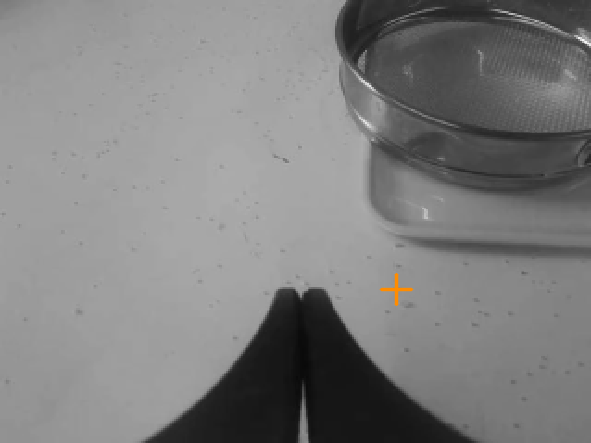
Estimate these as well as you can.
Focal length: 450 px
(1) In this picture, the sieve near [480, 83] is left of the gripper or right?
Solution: Right.
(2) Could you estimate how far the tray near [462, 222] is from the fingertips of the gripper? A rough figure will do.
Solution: ~18 cm.
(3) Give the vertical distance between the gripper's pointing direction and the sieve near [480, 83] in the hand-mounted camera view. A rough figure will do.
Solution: 4 cm up.
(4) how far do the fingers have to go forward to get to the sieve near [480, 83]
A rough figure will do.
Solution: ~24 cm.
